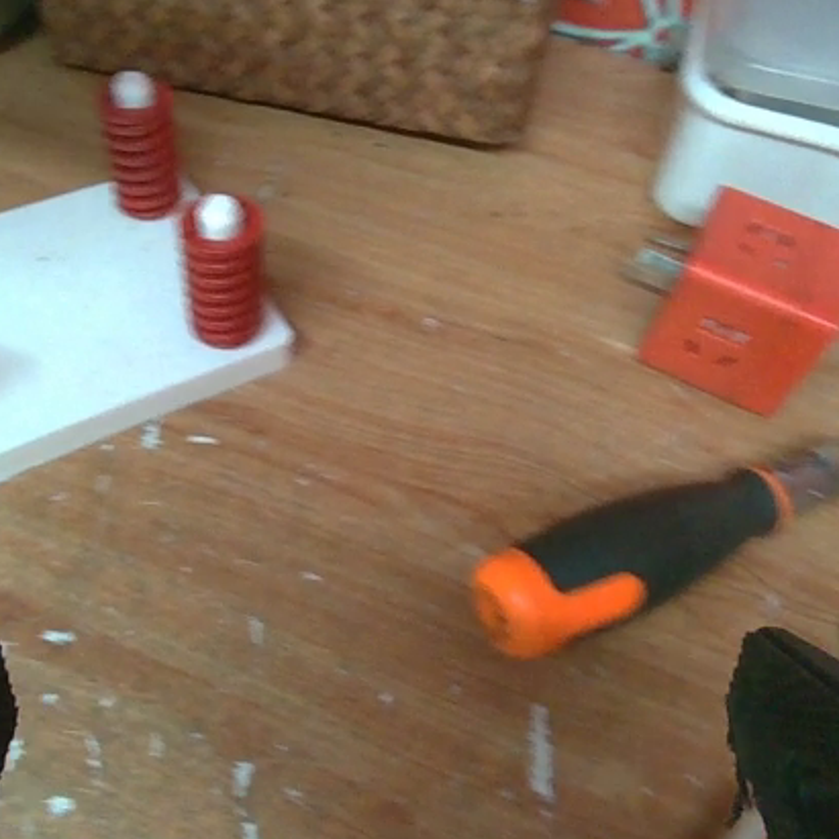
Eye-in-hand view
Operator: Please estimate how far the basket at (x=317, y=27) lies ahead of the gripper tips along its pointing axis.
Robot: 0.339m
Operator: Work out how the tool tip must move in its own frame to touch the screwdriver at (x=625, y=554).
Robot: right 0.078m; down 0.082m; forward 0.128m
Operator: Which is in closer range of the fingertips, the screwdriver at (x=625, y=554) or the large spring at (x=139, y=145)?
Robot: the screwdriver
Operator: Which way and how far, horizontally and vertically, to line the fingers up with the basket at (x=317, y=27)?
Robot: left 0.029m; up 0.060m
